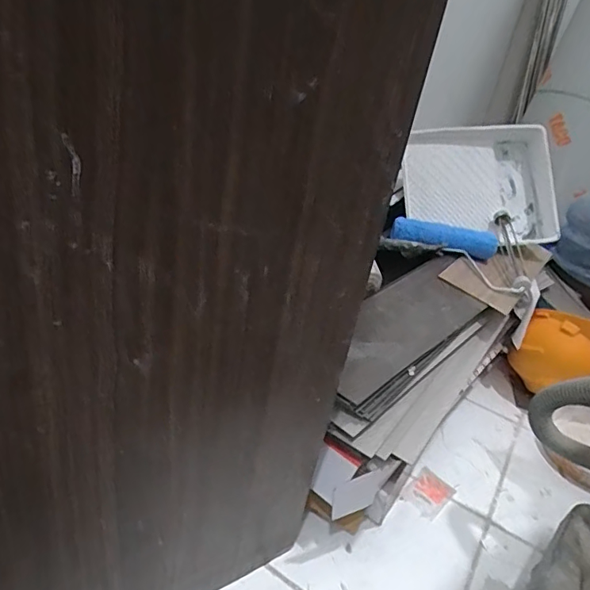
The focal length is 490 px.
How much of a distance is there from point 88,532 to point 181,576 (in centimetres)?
20.3

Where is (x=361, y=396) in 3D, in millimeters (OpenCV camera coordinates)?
(94, 143, 689)

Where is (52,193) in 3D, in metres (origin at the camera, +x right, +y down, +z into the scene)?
(-0.143, -0.060, 0.288)

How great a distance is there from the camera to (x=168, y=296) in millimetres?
372

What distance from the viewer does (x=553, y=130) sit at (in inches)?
68.73

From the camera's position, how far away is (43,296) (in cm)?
32.0

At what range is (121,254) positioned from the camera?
1.091 feet

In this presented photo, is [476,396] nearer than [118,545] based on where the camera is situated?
No

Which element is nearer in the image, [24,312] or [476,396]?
[24,312]

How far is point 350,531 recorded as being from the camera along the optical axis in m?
0.785

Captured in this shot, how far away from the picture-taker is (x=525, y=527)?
2.808ft

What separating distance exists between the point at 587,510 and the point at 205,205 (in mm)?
731

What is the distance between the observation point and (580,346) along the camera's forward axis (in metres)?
1.073

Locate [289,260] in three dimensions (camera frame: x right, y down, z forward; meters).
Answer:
(-0.005, -0.030, 0.430)

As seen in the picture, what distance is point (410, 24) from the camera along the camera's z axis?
37.1 cm

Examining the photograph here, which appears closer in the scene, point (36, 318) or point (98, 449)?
point (36, 318)

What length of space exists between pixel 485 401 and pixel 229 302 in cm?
94.1

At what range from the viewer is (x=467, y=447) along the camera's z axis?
1.012 metres

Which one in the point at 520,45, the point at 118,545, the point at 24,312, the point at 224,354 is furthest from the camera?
the point at 520,45

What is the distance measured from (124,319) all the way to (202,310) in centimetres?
6.1

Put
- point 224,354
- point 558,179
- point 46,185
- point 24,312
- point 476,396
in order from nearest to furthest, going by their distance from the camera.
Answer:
point 46,185 < point 24,312 < point 224,354 < point 476,396 < point 558,179

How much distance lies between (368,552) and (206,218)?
639 mm

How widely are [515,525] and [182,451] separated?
0.679 meters
